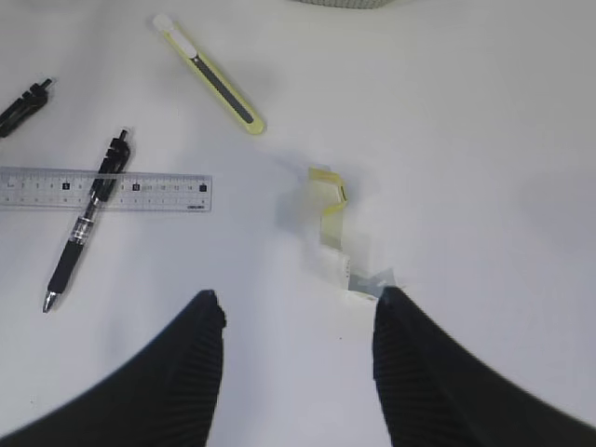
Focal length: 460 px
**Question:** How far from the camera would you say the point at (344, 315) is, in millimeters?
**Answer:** Approx. 346 mm

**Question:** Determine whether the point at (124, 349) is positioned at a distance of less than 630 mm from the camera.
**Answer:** Yes

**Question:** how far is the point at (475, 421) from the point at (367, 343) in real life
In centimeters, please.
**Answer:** Approx. 29 cm

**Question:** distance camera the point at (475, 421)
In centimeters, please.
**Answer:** Approx. 6 cm

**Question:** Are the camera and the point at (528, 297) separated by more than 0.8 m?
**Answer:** No

